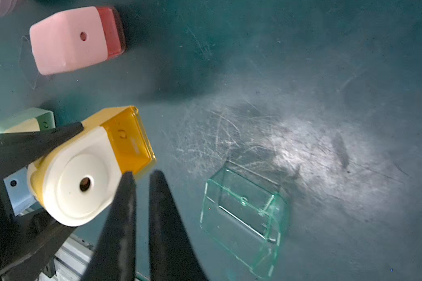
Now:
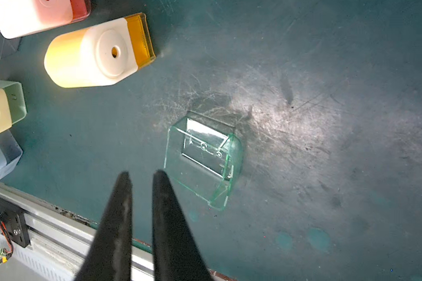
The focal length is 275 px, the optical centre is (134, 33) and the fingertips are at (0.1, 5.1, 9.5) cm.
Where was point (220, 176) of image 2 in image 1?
[262, 237]
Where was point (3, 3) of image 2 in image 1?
[40, 42]
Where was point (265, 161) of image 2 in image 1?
[315, 228]
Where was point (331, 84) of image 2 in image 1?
[396, 152]
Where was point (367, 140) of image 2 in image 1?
out of view
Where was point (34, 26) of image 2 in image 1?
[70, 66]
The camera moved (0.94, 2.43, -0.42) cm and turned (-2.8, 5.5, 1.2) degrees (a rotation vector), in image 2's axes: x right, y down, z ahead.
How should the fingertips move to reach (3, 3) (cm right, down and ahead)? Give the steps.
Match in image 1: (40, 42)
Lens distortion: small, but non-square pixels can throw off triangulation
Estimated depth ≈ 27.0 cm
Right of the camera ≈ -12.9 cm
Down from the camera ≈ -2.7 cm
From the fingertips = (right, down, depth) - fingertips = (-12.9, -2.7, 27.0) - (0.1, 5.1, 9.5) = (-13.0, -7.8, 17.5) cm
Would the fingertips close on that exact spot? no
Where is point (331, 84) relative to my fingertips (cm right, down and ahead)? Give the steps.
Match in image 1: (396, 152)
Lens distortion: small, but non-square pixels can throw off triangulation
Estimated depth ≈ 19.7 cm
Right of the camera ≈ 14.1 cm
Down from the camera ≈ 3.5 cm
From the fingertips = (right, down, depth) - fingertips = (14.1, 3.5, 19.7) - (0.1, 5.1, 9.5) = (14.0, -1.6, 10.2) cm
Would the fingertips close on that exact spot? no
